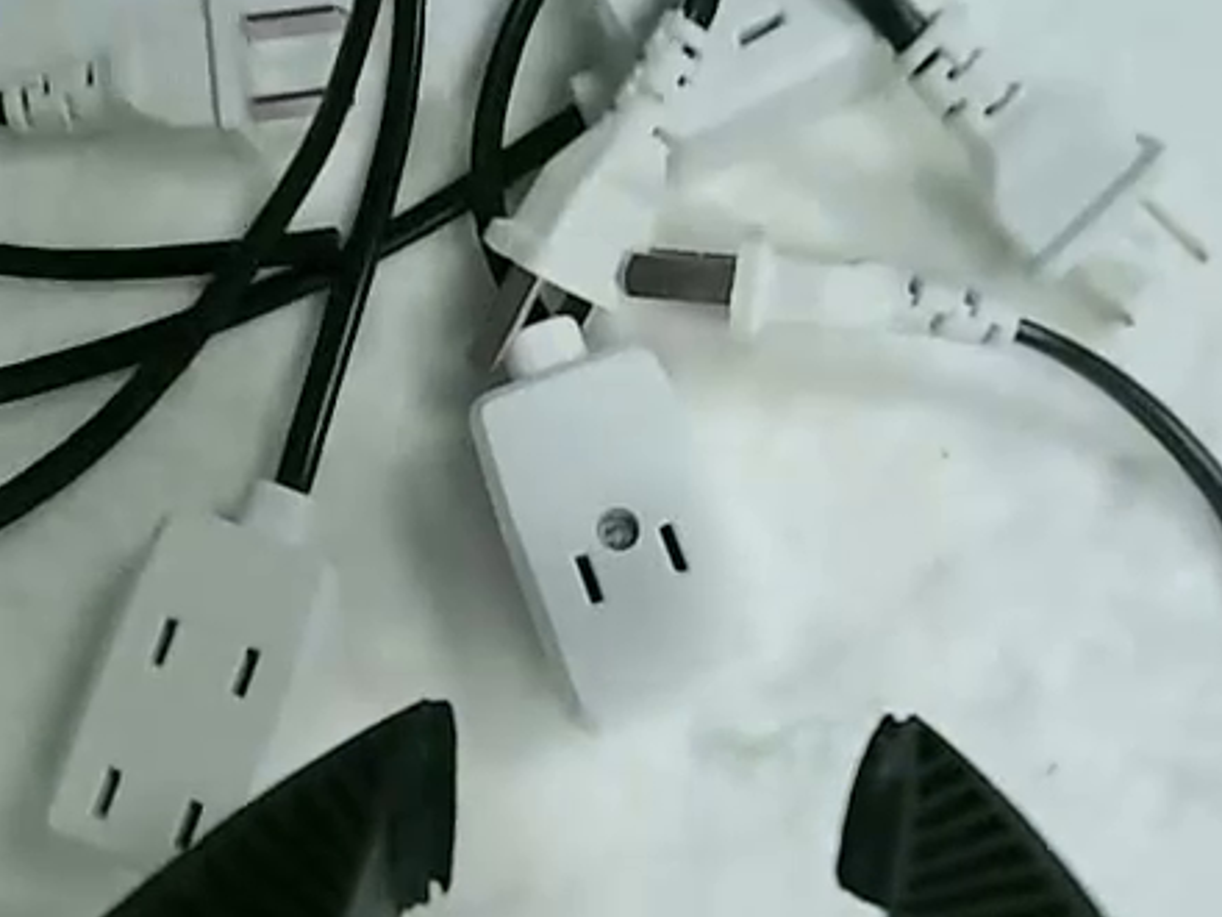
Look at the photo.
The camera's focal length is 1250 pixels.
**Question:** To shift a digital zoom from framing the three-hole socket to framing the loose plug, which horizontal direction must the view pan in the image, left or right? Format: JSON
**Answer:** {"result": "left"}

**Question:** If this photo were mirrored left-to-right, would the three-hole socket then appear to the left of the loose plug? Format: JSON
**Answer:** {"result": "yes"}

**Question:** Which side edge of the image, left or right, would the strip reach if pushed sideways along the longest route out? Format: JSON
**Answer:** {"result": "right"}

**Question:** Moving the strip which way, left or right, would make it more off-centre in the picture? Format: JSON
**Answer:** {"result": "left"}

